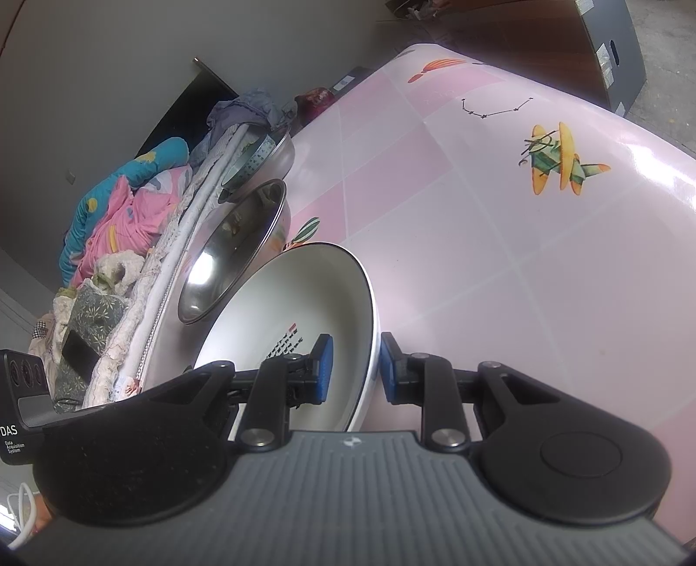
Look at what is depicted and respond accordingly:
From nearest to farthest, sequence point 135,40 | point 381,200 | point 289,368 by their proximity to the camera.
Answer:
point 289,368
point 381,200
point 135,40

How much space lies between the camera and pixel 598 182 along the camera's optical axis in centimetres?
13.8

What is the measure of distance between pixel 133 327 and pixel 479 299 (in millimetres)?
671

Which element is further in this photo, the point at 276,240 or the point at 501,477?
the point at 276,240

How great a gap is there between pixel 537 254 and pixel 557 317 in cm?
3.8

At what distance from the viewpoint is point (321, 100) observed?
65.8cm

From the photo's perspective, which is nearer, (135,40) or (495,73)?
(495,73)

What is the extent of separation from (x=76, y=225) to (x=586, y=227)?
62.40 inches

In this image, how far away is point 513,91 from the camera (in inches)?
9.35

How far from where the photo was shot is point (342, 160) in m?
0.369

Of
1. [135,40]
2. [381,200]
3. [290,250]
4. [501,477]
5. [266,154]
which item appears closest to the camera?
[501,477]

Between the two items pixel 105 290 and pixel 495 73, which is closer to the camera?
pixel 495 73

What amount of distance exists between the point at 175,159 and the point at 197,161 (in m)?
0.215

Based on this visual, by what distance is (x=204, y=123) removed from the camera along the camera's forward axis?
1823 mm

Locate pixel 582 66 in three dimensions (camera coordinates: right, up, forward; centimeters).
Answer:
(61.0, 53.1, 58.1)

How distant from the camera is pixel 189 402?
70mm

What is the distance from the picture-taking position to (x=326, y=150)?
42.5 centimetres

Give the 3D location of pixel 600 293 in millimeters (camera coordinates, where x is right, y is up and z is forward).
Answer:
(109, -12, 113)

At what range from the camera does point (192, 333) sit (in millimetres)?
383

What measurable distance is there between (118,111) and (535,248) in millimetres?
2578

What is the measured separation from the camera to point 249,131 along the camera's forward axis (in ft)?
5.124

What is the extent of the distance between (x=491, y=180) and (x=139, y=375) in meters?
0.685

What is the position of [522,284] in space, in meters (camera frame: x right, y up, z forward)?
(0.083, -0.009, 0.145)
